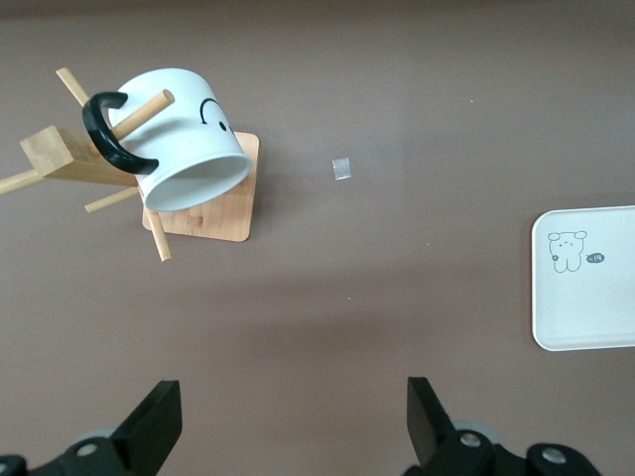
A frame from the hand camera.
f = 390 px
| range to the cup at pixel (x=190, y=134) (metres) | 0.289 |
| the tray at pixel (x=586, y=282) to the point at (x=363, y=169) straight line (metres) | 0.388 |
| the cup at pixel (x=190, y=134) ↔ the point at (x=526, y=193) distance (metres) | 0.501 |
| more remote of the point at (x=600, y=234) and the point at (x=144, y=138) | point at (x=600, y=234) |
| the point at (x=526, y=193) z-depth (metres) | 0.578 |
| point-to-point distance the point at (x=534, y=58)–the point at (x=600, y=234) (metres) | 0.284 |
